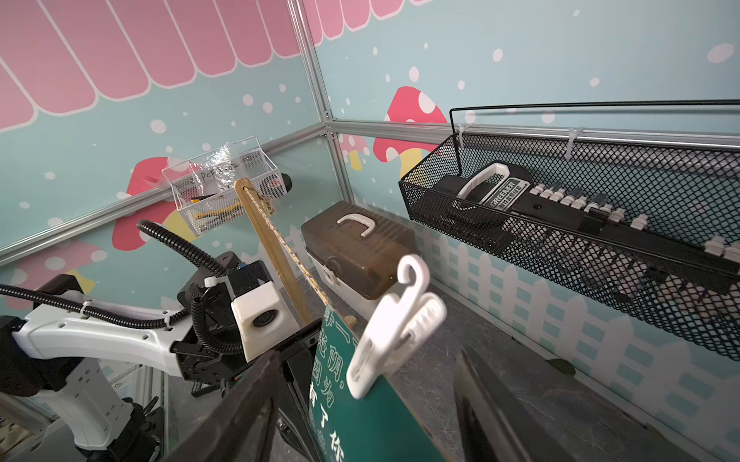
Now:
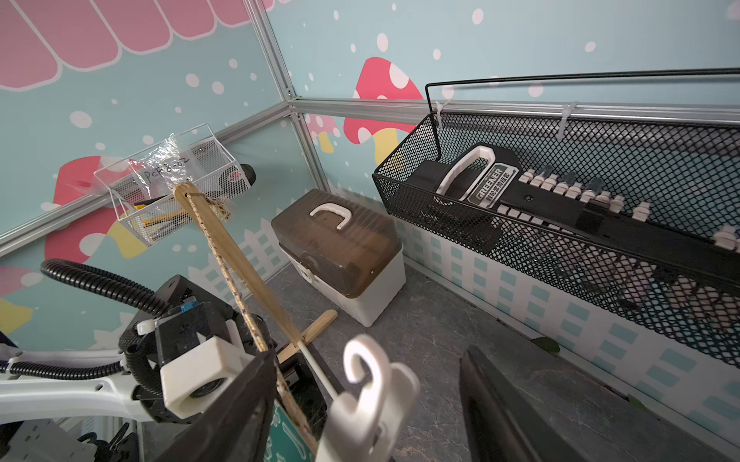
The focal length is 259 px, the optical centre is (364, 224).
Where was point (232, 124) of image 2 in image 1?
[275, 139]
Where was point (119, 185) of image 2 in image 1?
[179, 183]
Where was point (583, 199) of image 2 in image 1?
[586, 209]
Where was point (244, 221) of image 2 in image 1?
[277, 225]
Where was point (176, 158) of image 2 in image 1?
[228, 163]
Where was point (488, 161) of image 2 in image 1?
[503, 176]
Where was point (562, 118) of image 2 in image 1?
[569, 140]
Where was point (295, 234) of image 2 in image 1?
[322, 238]
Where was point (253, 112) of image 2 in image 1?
[294, 130]
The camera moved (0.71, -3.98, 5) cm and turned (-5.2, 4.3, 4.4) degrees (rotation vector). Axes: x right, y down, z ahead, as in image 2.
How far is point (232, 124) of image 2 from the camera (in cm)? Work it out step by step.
In image 1: (275, 139)
Lens distortion: small, but non-square pixels can throw off triangulation
Estimated depth ~ 71.7 cm
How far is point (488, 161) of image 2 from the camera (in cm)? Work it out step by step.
In image 1: (503, 176)
Lens distortion: small
Corrected for the turn = (503, 176) rotated by (5.2, -4.3, -4.4) degrees = (477, 144)
Shift in y = 144 - 161 = -17 px
Pixels from centre = 144 - 224 = -80 px
Depth = (focal length * move down - pixels from centre * move ahead) / shift = (259 * (-3.98) - (-80) * 5) / (-17) = (-1030.82 - (-400)) / (-17) = -630.82 / (-17) = 37.1 cm
